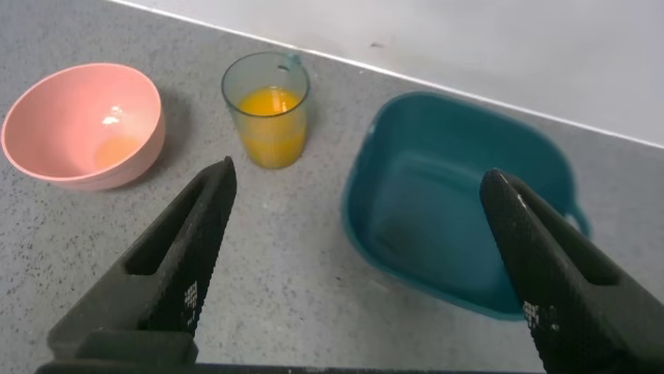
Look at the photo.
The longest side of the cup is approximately 122 mm.
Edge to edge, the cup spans 78 mm.
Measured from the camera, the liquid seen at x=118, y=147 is 395 mm away.
